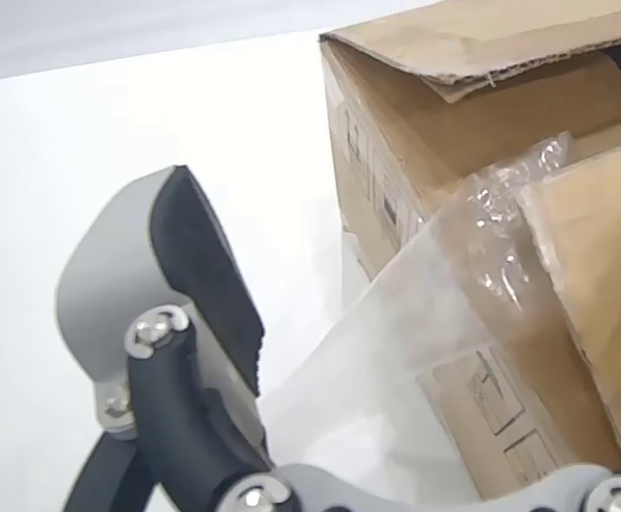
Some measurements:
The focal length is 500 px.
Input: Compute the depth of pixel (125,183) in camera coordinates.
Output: roughly 393 millimetres
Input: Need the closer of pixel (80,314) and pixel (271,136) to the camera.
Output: pixel (80,314)
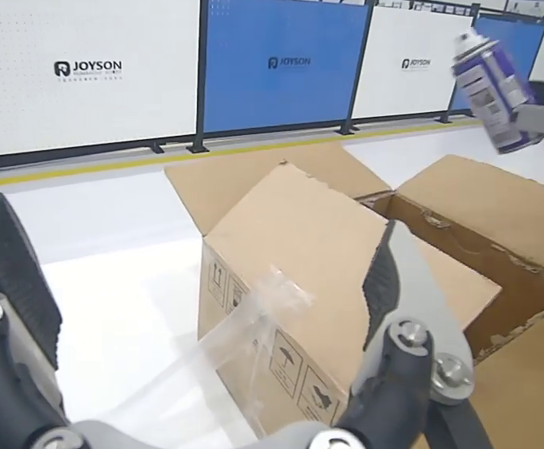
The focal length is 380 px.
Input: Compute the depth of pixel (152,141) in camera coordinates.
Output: roughly 2535 millimetres
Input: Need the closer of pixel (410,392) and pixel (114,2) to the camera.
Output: pixel (410,392)
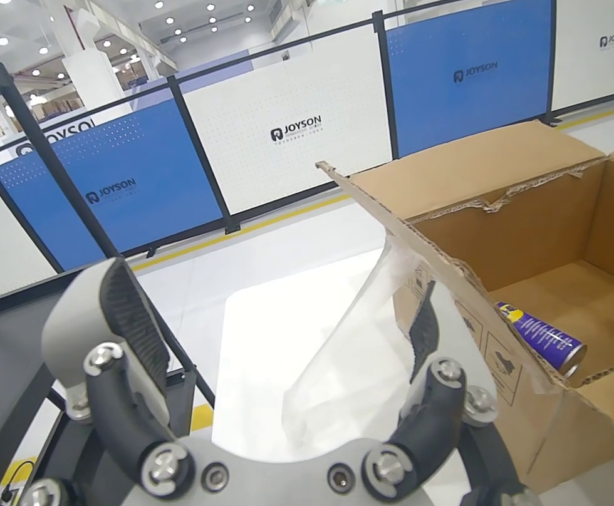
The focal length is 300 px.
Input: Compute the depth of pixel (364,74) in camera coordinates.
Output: roughly 2256 millimetres
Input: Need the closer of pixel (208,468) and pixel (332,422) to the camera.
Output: pixel (208,468)
